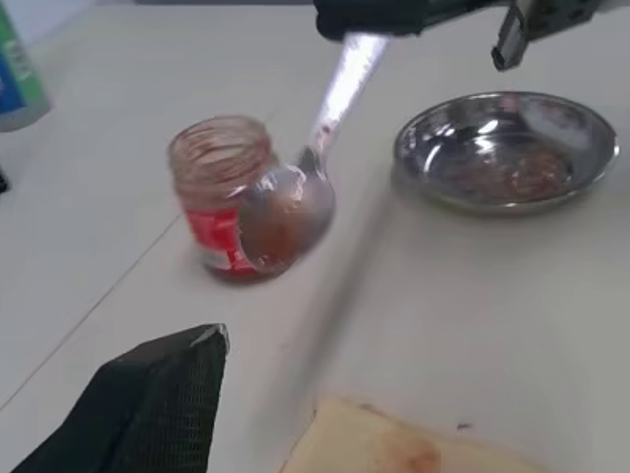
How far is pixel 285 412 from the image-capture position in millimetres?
292

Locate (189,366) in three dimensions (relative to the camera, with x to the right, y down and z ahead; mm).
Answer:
(-17, 18, 87)

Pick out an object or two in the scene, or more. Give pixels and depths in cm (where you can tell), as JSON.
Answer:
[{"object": "jam jar", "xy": [219, 196], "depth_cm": 35.3}, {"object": "spoon", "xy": [300, 189]}]

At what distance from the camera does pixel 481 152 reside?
0.438 meters

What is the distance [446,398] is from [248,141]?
0.188m

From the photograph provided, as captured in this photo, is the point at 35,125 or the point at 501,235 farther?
the point at 35,125

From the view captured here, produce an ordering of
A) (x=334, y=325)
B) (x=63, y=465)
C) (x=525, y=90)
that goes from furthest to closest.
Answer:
(x=525, y=90) > (x=334, y=325) > (x=63, y=465)

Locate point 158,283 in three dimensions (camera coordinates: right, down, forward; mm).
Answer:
(-94, 29, 389)

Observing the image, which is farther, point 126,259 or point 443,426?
point 126,259

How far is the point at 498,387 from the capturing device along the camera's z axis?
0.925 ft

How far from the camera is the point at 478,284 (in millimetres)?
341

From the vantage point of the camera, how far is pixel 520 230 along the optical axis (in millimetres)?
370

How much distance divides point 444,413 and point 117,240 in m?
0.258

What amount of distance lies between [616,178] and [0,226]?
42.9 cm

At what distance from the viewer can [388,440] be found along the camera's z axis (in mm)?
267

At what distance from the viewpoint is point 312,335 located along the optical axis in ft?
1.087

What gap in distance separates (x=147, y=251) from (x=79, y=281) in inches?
1.74

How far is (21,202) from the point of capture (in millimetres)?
493
